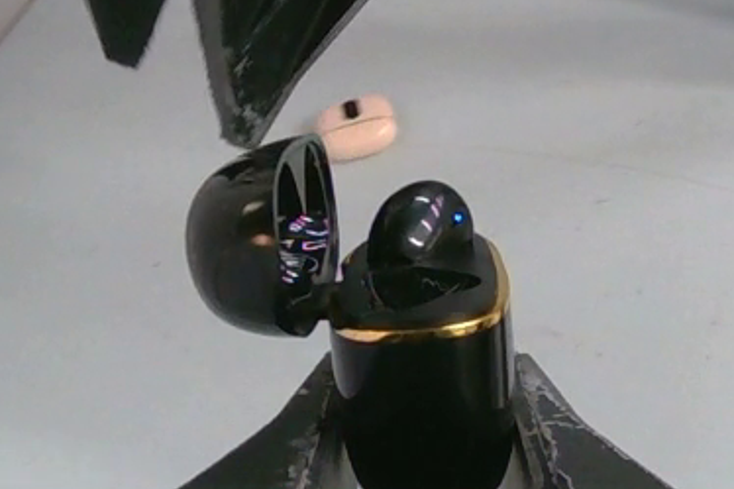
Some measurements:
How wide is the small black earbud at pixel (424,222), so I know how far to open the claw, in centimetres? Number only. Answer: 1.3
Work out how far the small black earbud at pixel (424,222) is from the camera's viewpoint. Measure in centimetres. Number only. Answer: 10.4
